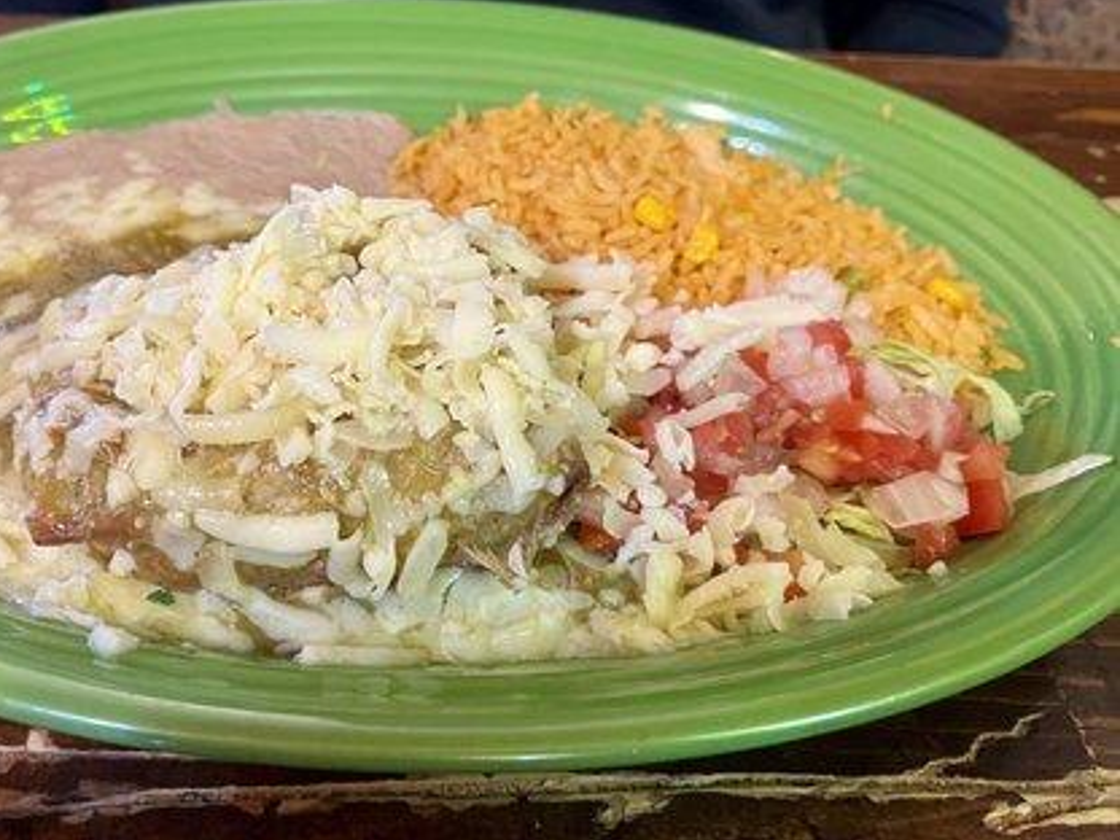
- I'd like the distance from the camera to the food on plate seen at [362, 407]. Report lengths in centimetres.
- 41.6cm
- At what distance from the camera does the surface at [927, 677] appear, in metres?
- 0.379m
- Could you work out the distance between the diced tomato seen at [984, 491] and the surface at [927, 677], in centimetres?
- 6.8cm
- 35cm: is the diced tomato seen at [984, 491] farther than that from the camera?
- Yes
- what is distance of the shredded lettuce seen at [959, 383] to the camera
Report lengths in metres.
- 0.468m
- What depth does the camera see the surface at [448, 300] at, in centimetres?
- 43.3cm
